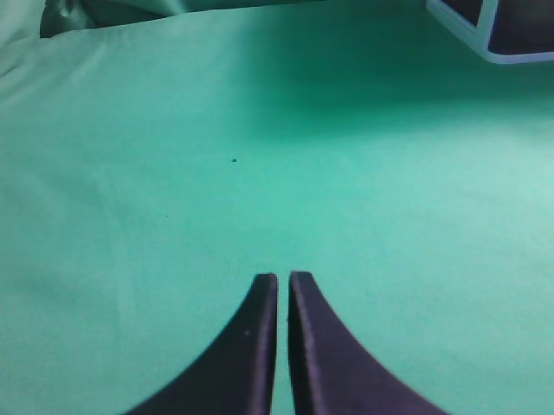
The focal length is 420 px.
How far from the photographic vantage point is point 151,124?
444mm

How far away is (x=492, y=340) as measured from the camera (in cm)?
24.0

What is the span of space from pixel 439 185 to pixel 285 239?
13.6 cm

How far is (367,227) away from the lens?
0.313 metres

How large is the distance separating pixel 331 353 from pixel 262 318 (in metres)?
0.018

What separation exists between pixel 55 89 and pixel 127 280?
341 millimetres

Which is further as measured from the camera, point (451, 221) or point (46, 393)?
point (451, 221)

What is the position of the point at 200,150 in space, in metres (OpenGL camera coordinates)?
(-0.073, 0.041, -0.404)

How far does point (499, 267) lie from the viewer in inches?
10.94

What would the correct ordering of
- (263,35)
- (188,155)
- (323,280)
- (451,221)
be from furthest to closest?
1. (263,35)
2. (188,155)
3. (451,221)
4. (323,280)

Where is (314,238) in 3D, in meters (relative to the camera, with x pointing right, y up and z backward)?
(0.027, -0.032, -0.308)

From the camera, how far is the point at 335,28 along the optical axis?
2.075 ft

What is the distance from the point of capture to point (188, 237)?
316 mm

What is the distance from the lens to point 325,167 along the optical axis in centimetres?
37.2

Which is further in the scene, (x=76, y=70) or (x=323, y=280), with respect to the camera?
(x=76, y=70)

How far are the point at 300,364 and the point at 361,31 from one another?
611 millimetres

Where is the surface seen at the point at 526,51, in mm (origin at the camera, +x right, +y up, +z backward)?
(296, 169, -509)

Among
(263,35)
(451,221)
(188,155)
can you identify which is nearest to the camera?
(451,221)

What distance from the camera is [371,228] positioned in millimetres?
312

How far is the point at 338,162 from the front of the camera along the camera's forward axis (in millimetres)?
376

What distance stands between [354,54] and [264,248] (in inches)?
14.06

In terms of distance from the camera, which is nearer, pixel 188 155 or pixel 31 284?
pixel 31 284

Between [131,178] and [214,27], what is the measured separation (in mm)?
382
